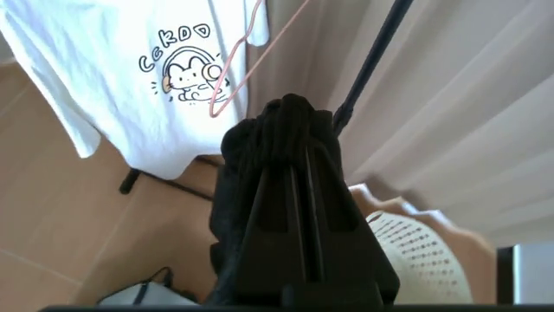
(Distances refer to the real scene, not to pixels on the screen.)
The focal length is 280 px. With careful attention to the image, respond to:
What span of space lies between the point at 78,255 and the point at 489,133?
1.531 meters

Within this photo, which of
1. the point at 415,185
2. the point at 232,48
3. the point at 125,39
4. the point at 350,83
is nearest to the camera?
the point at 125,39

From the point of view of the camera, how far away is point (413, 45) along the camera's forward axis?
0.663 meters

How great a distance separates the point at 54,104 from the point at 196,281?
2.992 ft

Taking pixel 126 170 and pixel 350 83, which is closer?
pixel 350 83

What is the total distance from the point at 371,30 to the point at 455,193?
823 millimetres

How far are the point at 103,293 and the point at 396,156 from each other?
1.259 m

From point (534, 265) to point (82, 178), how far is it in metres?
1.984

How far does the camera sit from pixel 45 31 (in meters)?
0.424

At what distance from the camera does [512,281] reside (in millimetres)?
1198

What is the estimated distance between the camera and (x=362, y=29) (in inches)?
24.78

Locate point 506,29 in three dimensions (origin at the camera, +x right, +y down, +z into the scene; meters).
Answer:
(0.424, -0.232, 0.513)

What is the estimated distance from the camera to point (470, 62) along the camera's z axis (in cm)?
59.4

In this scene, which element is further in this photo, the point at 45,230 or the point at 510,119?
the point at 45,230

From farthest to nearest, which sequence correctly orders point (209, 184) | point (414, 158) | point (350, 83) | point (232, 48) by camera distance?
point (209, 184) > point (414, 158) > point (350, 83) > point (232, 48)

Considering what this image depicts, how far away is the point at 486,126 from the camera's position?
0.731 m

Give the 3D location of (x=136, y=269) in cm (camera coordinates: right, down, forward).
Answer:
(-57.6, 47.4, 116.5)

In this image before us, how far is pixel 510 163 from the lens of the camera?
2.748ft

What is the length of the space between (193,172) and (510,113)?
120.3 centimetres

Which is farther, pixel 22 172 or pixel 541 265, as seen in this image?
pixel 22 172

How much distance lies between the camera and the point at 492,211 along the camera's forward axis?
3.648 feet

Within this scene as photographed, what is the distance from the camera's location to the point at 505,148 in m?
0.794

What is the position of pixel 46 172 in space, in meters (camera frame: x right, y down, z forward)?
(-1.070, 0.081, 1.309)
